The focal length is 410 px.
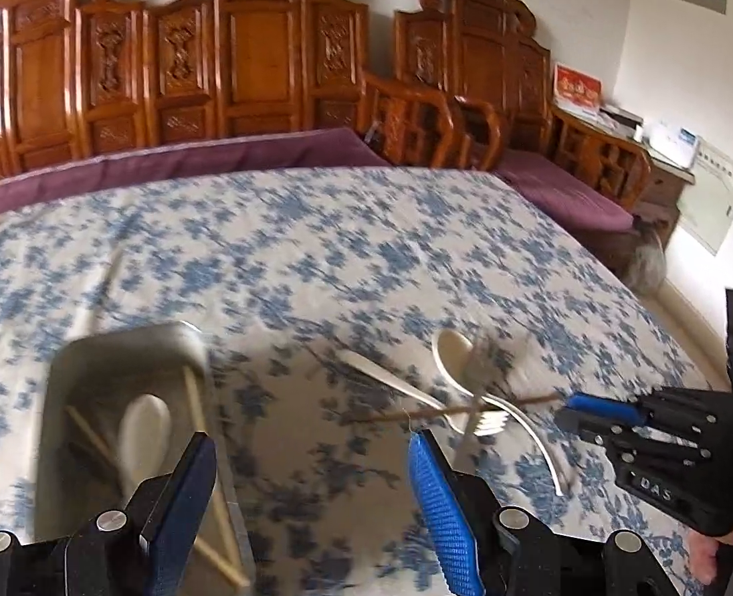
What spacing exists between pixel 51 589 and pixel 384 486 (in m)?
0.239

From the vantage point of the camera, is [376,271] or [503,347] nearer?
[503,347]

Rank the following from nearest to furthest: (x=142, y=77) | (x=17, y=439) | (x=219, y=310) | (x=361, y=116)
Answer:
(x=17, y=439) < (x=219, y=310) < (x=142, y=77) < (x=361, y=116)

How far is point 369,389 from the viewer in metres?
0.331

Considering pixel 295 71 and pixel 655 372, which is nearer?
pixel 655 372

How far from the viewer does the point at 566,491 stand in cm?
27.3

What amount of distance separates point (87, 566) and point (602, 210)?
4.410ft

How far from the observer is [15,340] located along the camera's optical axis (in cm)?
29.9

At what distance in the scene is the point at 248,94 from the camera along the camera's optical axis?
3.726 feet

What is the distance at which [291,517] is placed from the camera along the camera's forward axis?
0.766 feet

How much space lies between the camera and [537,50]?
1.368 m

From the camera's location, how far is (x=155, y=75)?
3.277 feet

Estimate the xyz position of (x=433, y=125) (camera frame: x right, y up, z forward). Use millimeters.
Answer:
(173, 423, 941)

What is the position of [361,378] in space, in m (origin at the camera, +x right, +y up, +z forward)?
(-0.004, -0.067, 0.338)

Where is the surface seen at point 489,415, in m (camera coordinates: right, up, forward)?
(0.101, -0.092, 0.311)

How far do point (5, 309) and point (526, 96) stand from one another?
1748 millimetres

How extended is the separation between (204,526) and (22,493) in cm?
14.6

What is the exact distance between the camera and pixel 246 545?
169 mm

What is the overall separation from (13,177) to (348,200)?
1138 millimetres

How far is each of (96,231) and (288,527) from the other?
1.522 feet

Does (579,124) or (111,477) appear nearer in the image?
(111,477)

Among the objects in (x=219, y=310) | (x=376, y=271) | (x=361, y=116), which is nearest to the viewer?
(x=219, y=310)

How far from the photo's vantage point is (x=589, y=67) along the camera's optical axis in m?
1.507
